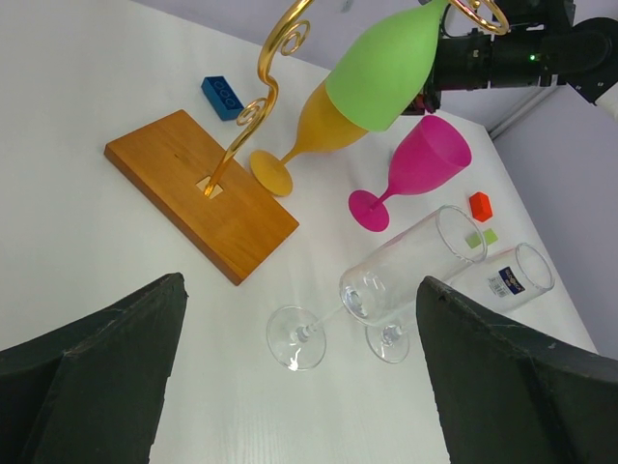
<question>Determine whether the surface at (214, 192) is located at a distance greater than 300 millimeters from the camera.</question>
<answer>yes</answer>
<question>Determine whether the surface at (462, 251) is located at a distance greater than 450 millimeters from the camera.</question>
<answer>no</answer>
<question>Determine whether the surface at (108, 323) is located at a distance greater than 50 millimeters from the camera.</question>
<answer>yes</answer>
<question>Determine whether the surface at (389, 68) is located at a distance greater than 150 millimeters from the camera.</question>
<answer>yes</answer>
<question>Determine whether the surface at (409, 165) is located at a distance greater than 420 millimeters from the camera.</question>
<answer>yes</answer>
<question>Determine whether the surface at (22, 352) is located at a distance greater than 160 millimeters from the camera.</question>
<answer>no</answer>
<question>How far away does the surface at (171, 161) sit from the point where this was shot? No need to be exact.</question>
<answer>478 millimeters</answer>
